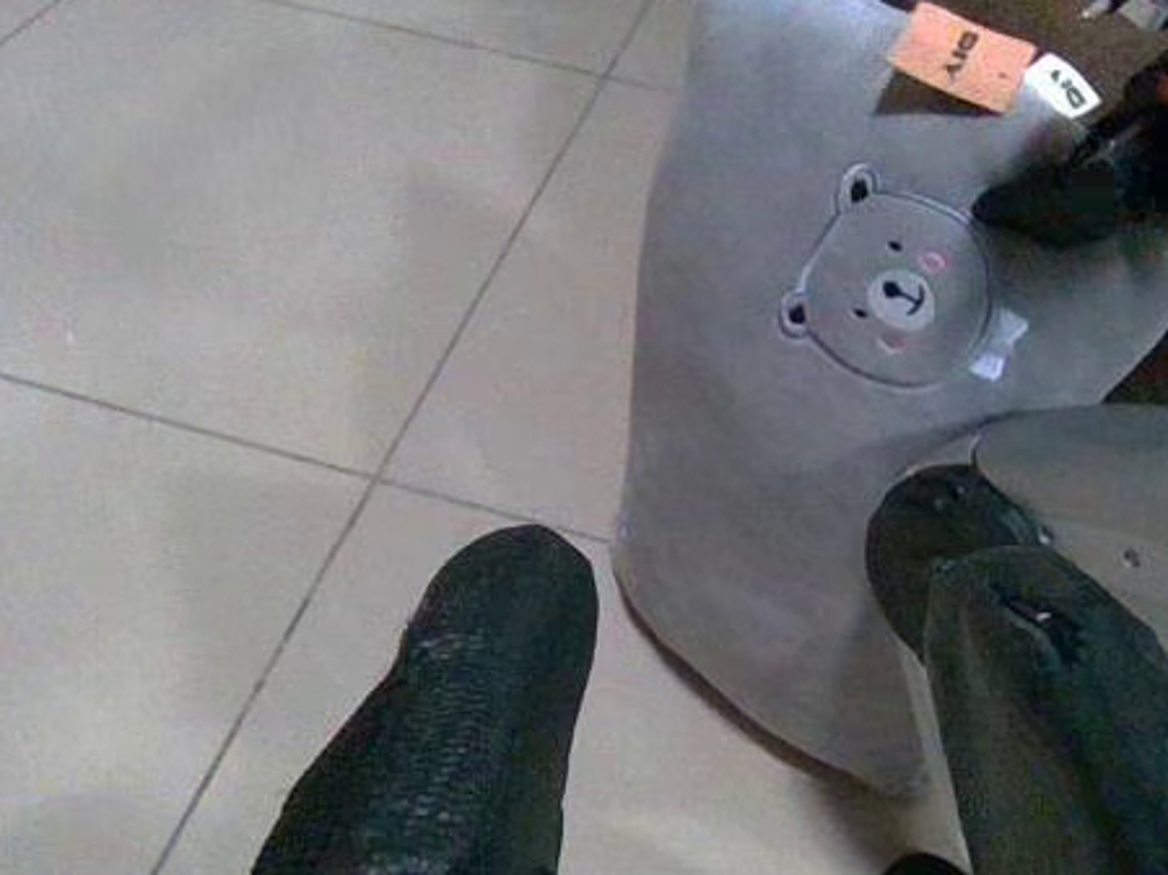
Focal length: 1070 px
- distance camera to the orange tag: 395 millimetres
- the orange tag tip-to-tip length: 50 millimetres
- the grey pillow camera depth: 426 millimetres
